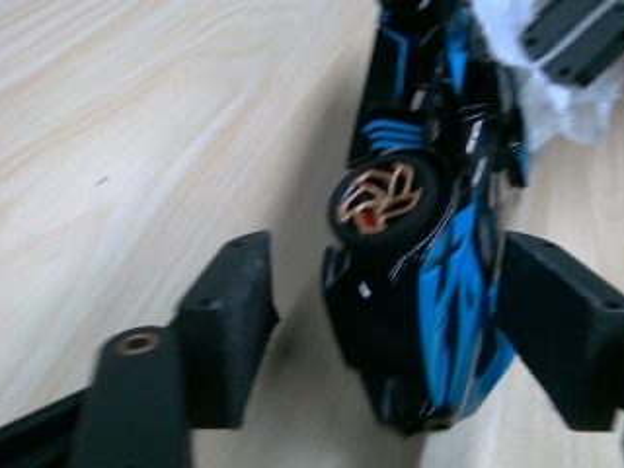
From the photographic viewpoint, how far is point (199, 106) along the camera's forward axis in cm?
16.1

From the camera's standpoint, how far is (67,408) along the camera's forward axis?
0.204 ft

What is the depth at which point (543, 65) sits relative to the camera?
0.432 feet

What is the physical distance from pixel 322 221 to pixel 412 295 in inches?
2.70

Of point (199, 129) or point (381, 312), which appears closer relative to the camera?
point (381, 312)

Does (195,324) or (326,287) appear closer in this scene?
(195,324)

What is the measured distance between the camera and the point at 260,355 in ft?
0.291

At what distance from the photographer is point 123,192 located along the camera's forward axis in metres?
0.136

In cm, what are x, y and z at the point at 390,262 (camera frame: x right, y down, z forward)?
(1.5, 0.5, 8.0)

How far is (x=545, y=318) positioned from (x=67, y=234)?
0.124 m

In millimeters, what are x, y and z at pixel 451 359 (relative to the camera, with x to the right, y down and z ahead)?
(26, 24, 78)

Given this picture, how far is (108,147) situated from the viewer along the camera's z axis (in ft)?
0.474

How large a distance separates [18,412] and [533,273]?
11.6 centimetres

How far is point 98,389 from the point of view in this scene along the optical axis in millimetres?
56

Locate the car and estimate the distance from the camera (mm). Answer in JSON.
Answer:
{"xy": [424, 293], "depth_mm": 77}

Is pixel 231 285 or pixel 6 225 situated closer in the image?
pixel 231 285

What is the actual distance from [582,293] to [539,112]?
8.7cm

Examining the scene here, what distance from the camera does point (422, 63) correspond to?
4.02 inches
